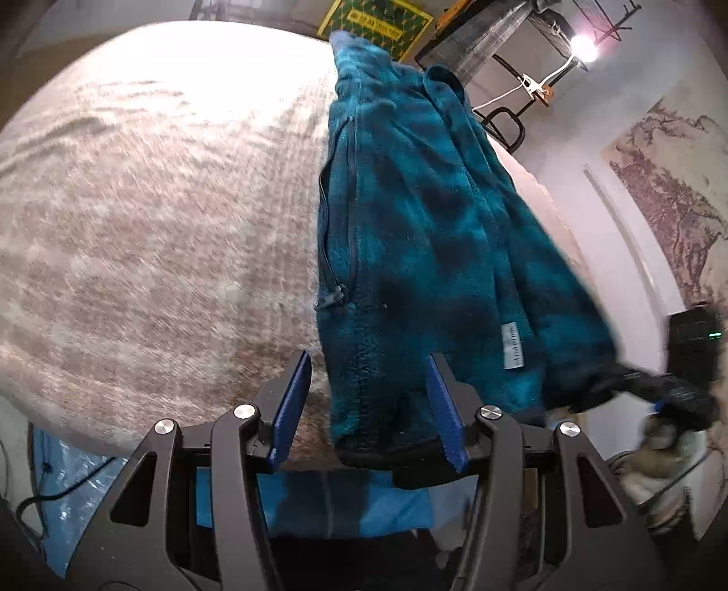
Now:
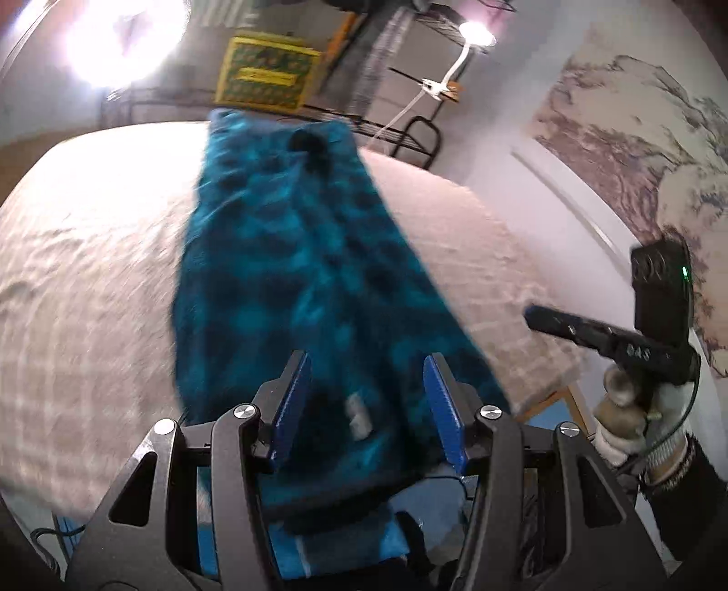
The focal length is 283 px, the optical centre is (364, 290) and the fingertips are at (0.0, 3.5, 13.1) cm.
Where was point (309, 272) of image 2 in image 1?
[470, 192]
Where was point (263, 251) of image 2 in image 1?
[419, 158]
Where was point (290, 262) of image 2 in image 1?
[448, 177]
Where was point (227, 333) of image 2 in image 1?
[398, 218]
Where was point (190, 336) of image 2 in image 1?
[353, 205]
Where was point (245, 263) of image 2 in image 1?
[403, 162]
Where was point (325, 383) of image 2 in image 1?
[490, 303]
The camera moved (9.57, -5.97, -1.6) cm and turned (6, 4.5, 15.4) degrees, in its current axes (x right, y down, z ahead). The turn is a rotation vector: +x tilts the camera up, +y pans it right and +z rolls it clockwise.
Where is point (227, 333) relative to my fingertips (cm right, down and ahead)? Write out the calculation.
In image 1: (398, 218)
Lens distortion: too large to triangulate
Depth by eye ≈ 18.6 cm
Right of the camera ≈ -9.9 cm
Down from the camera ≈ 3.1 cm
From the fingertips = (right, down, depth) − fingertips = (-9.9, 3.1, 18.6) − (0.0, 3.5, 13.1) = (-9.9, -0.4, 5.5) cm
Would closing now pinch that exact spot? no
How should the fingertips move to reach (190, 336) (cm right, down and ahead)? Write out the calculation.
In image 1: (353, 205)
Lens distortion: too large to triangulate
Depth by eye ≈ 17.2 cm
Right of the camera ≈ -12.4 cm
Down from the camera ≈ 3.3 cm
From the fingertips = (right, down, depth) − fingertips = (-12.4, 3.3, 17.2) − (0.0, 3.5, 13.1) = (-12.4, -0.2, 4.1) cm
Would closing now pinch that exact spot? no
